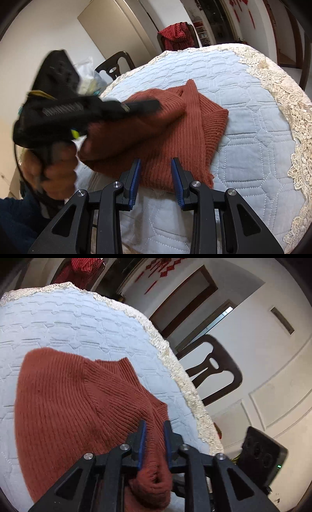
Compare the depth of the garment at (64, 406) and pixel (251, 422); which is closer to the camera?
The garment at (64, 406) is nearer.

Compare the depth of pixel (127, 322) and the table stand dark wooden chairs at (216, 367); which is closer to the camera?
Pixel (127, 322) is nearer.

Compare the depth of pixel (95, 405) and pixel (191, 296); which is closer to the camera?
Pixel (95, 405) is nearer.

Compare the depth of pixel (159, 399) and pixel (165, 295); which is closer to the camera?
Pixel (159, 399) is nearer.

